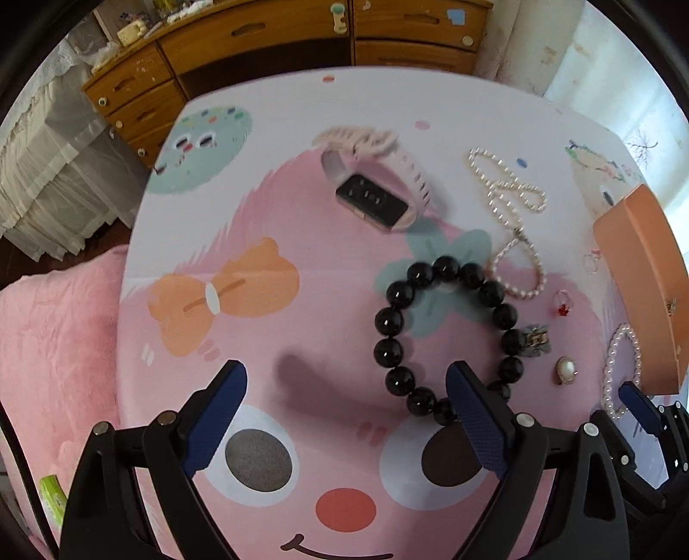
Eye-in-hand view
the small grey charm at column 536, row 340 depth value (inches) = 4.6
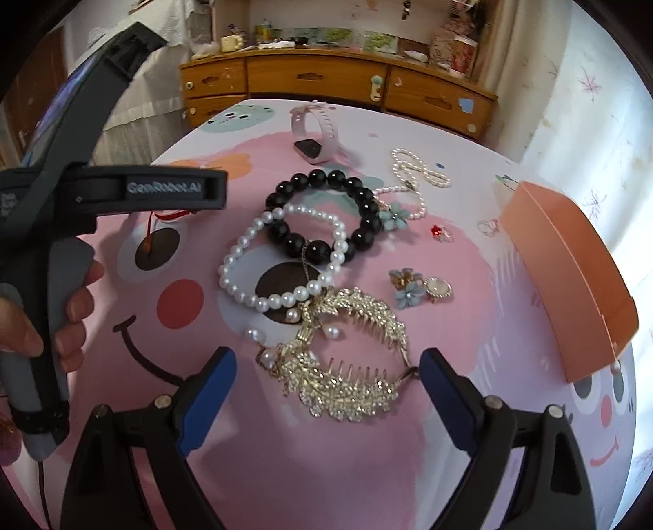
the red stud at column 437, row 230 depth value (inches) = 6.6
